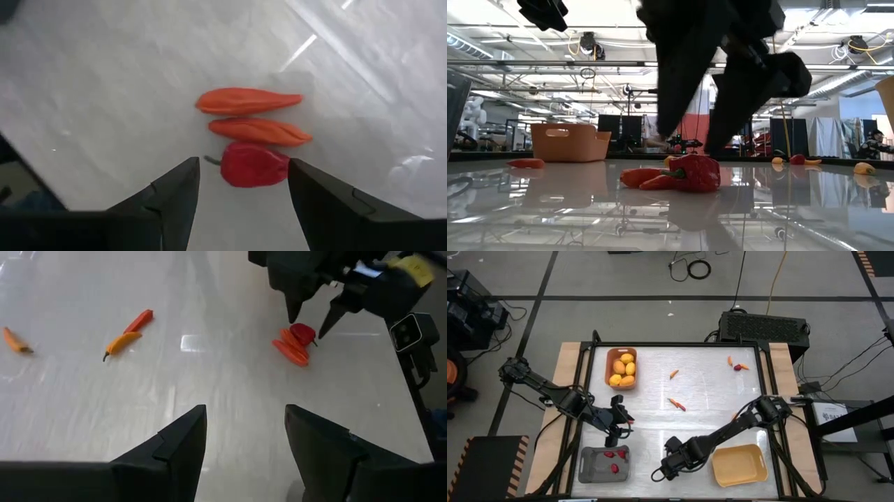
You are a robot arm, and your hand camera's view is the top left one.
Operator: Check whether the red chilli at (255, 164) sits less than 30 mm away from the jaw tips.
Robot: Yes.
